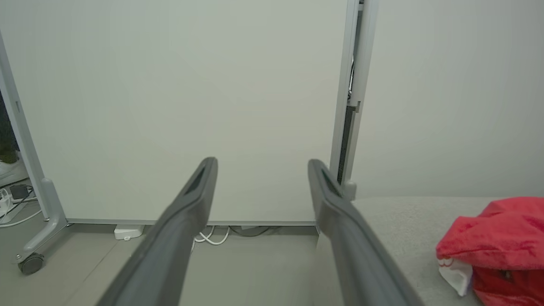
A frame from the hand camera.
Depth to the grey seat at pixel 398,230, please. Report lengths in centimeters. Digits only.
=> 36.9
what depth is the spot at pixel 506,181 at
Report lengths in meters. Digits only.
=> 0.777
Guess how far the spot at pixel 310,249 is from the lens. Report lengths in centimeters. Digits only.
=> 79.5
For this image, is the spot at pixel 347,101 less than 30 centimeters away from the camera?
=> No.
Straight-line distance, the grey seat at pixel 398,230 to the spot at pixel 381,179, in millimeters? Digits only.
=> 426
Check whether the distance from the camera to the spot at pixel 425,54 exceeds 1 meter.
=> No.
